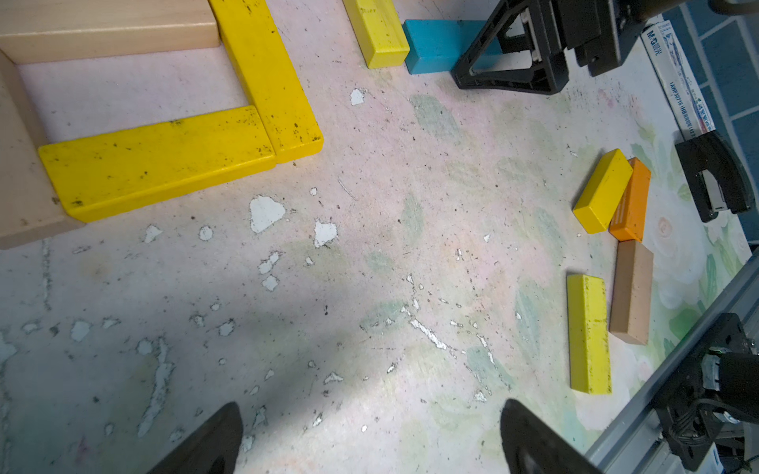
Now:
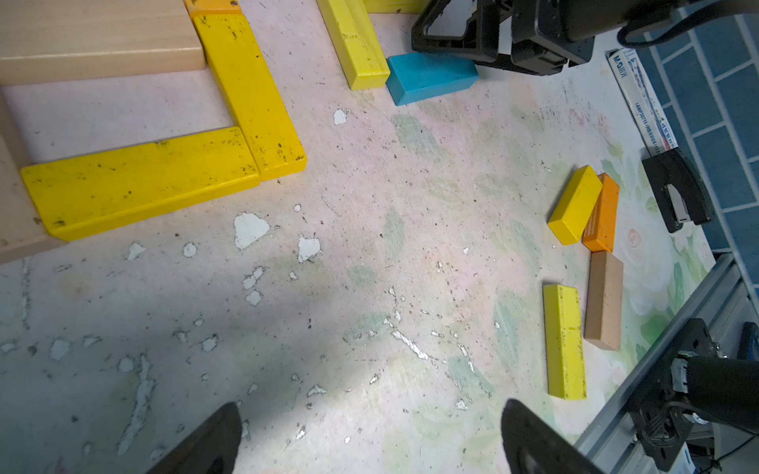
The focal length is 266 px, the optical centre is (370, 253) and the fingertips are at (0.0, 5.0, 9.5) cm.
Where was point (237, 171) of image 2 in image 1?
[253, 152]
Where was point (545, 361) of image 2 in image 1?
[568, 354]
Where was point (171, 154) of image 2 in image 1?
[186, 133]
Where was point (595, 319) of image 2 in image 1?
[622, 311]
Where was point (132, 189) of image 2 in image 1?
[148, 170]
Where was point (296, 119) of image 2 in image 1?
[312, 99]
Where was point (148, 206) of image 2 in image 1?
[163, 187]
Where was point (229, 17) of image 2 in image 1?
out of view
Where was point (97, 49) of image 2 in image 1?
[110, 24]
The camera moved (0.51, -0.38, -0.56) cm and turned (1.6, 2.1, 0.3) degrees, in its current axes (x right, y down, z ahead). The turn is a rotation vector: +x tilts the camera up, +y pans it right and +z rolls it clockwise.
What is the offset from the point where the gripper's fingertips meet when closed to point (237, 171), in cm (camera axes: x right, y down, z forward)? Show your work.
Match in image 1: (253, 152)
Lens distortion: small, but non-square pixels can throw off triangulation
Depth ~ 14.3 cm
Right of the camera ~ -7.1 cm
Down from the camera ~ -4.1 cm
From the fingertips = (right, down, depth) - fingertips = (-7.1, -4.1, 14.3) - (0.0, 5.0, 9.5) = (-7.1, -9.1, 4.8) cm
If I closed now, would that point be between the fingertips? no
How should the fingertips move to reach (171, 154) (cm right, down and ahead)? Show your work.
Match in image 1: (186, 133)
Lens distortion: small, but non-square pixels can throw off triangulation
Depth ~ 13.2 cm
Right of the camera ~ -9.9 cm
Down from the camera ~ -4.6 cm
From the fingertips = (right, down, depth) - fingertips = (-9.9, -4.6, 13.2) - (0.0, 5.0, 9.5) = (-9.9, -9.6, 3.7) cm
If I closed now, would that point be between the fingertips? no
